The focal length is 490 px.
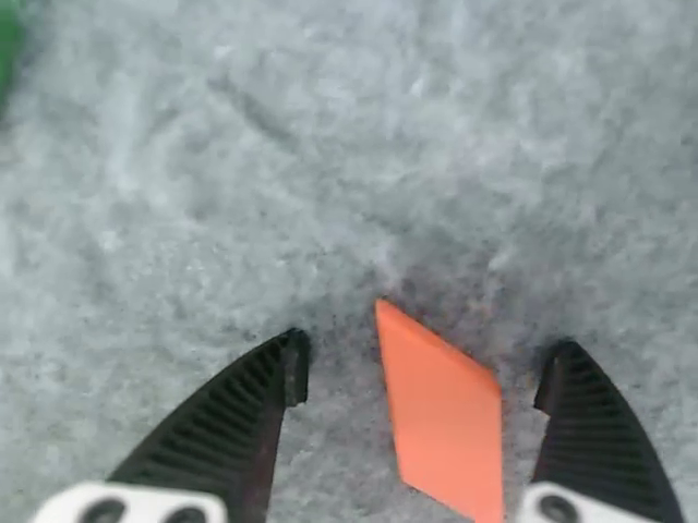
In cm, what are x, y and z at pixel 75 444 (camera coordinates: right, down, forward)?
(-8.0, 5.6, 14.9)

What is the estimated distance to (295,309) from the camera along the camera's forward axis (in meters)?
0.126

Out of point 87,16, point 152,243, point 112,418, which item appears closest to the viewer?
point 87,16

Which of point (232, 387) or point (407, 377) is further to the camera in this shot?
point (407, 377)

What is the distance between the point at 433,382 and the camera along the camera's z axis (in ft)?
0.394

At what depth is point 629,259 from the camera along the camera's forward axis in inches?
4.57

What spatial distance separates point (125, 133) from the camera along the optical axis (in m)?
0.110

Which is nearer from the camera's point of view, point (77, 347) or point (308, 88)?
point (308, 88)

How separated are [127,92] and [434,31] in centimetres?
6.5

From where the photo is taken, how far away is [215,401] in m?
0.098

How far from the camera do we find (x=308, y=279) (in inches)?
4.82

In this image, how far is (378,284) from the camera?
0.122m

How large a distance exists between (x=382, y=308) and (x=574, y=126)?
57 mm

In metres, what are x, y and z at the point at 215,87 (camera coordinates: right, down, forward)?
(-0.027, -0.036, 0.105)

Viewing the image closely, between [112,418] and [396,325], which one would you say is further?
[112,418]

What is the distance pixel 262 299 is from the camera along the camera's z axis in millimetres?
125

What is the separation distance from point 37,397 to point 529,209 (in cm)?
14.3

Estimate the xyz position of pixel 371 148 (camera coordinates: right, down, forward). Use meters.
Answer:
(0.006, -0.023, 0.109)

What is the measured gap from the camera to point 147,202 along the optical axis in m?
0.117

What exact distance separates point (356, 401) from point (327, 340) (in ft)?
0.071

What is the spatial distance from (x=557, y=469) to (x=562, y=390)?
0.023 meters

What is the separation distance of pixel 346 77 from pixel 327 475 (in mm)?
115

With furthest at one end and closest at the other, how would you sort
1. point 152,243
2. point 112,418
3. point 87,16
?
point 112,418
point 152,243
point 87,16
